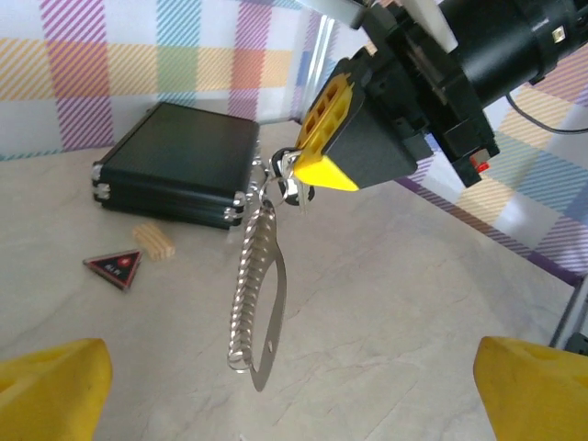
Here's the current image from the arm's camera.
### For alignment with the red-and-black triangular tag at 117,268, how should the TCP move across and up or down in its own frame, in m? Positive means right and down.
[-0.199, 0.159]

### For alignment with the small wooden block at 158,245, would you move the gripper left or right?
left

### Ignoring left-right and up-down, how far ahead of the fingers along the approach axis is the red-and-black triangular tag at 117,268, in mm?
283

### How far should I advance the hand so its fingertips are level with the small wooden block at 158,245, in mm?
326

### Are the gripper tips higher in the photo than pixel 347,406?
yes

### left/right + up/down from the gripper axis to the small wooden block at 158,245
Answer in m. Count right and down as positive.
[-0.164, 0.153]

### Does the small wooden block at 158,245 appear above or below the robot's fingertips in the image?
above

